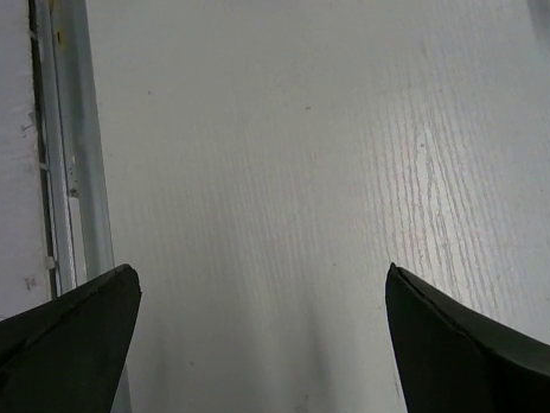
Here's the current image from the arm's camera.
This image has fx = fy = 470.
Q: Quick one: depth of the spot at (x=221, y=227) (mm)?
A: 282 millimeters
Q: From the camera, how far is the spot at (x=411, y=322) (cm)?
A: 12.0 centimeters
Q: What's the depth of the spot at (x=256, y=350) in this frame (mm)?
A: 267 millimeters
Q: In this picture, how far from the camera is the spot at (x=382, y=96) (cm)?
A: 28.2 centimeters
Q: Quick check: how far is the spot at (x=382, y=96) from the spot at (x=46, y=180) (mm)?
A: 220 millimeters
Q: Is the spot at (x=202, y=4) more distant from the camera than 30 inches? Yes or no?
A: no
